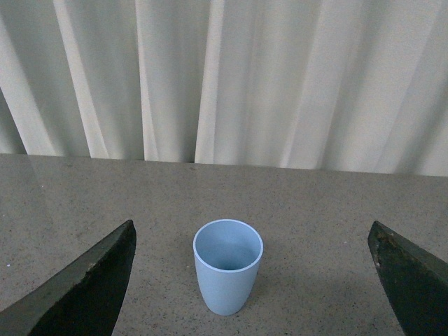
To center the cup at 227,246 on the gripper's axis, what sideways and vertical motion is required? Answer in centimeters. Left: 0.3 cm, down: 19.8 cm.
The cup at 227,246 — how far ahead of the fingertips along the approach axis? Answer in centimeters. Approx. 19.0 cm.
